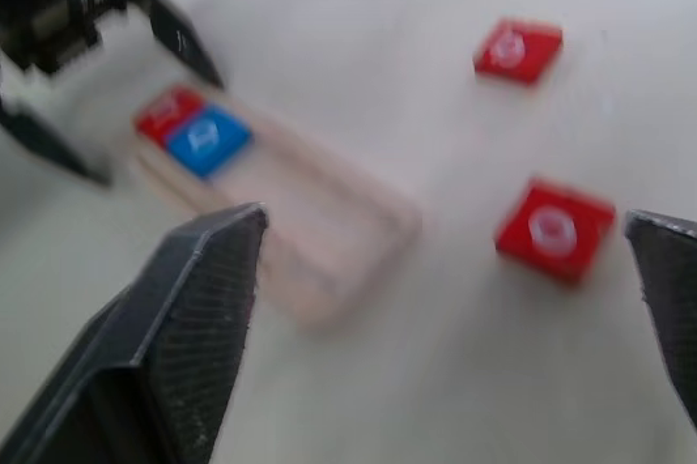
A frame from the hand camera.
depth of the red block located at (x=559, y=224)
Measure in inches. 6.6 inches.
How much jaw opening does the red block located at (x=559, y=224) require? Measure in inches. 1.1 inches.
